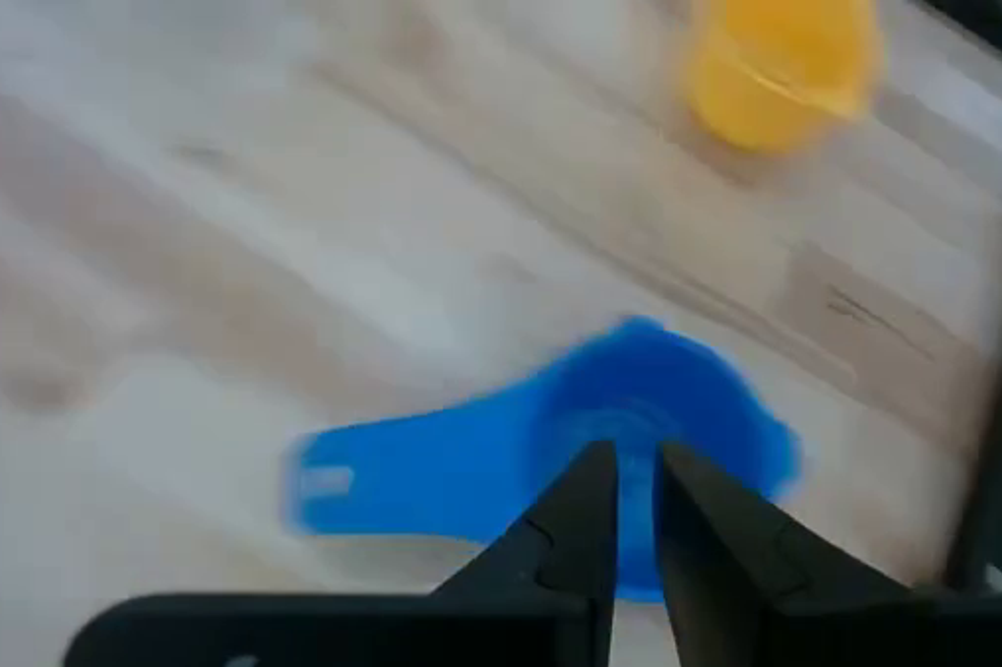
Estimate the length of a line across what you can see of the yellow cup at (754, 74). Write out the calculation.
Physical size ≈ 7.5 cm
Opposite edges: (688, 74), (875, 74)
Apparent size = 875 − 688 = 187 px
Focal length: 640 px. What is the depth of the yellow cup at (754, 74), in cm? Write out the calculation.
Distance = focal length × physical size / apparent size = 640 × 7.5 / 187 = 25.7 cm
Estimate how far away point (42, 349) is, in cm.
20.4
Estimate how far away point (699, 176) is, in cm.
28.2
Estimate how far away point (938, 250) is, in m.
0.299
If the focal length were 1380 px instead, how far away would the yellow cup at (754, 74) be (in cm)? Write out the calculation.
Distance = focal length × physical size / apparent size = 1380 × 7.5 / 187 = 55.3 cm
